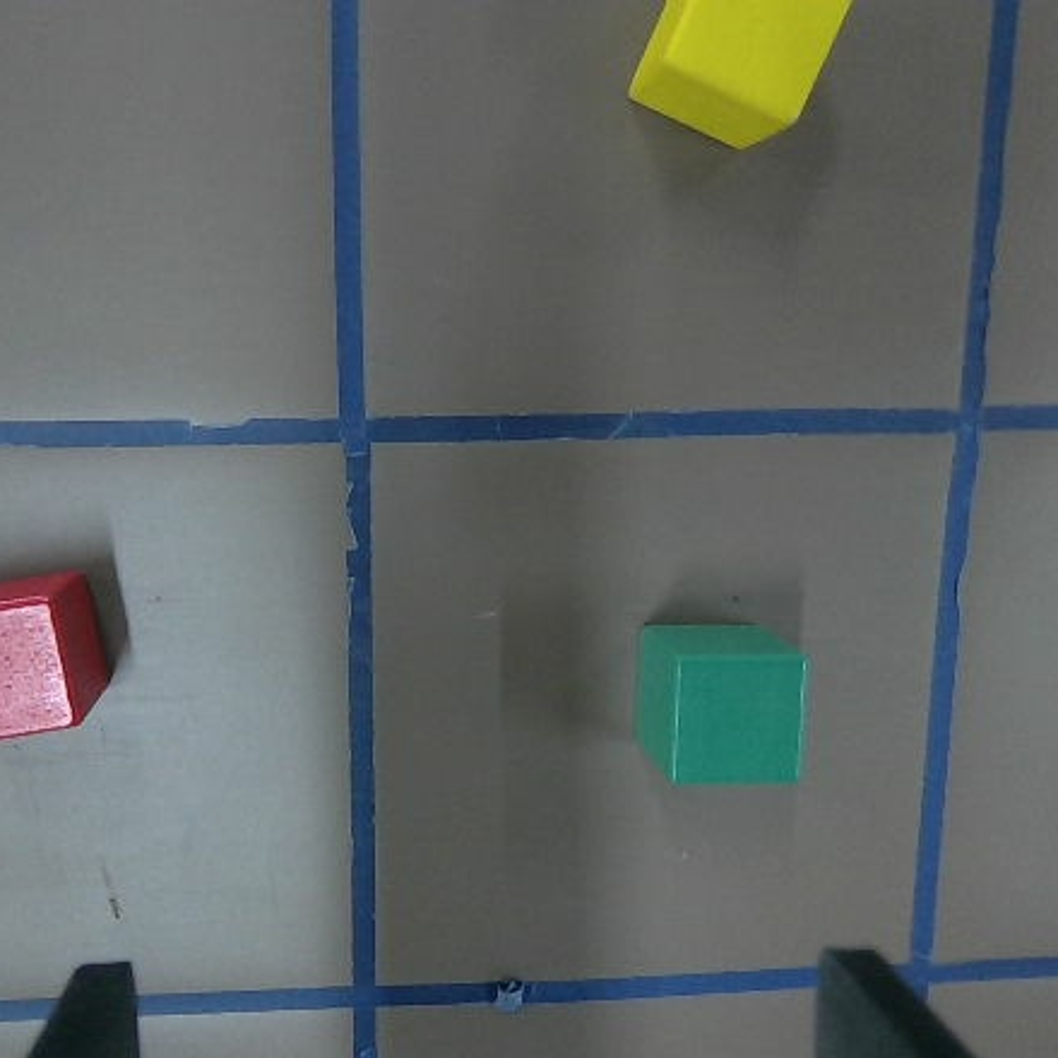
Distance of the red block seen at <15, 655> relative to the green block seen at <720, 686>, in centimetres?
~25.0 cm
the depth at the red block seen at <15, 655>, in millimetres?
Depth: 386 mm.
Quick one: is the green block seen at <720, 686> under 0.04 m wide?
No.
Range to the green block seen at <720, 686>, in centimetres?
Looks like 40.3 cm.
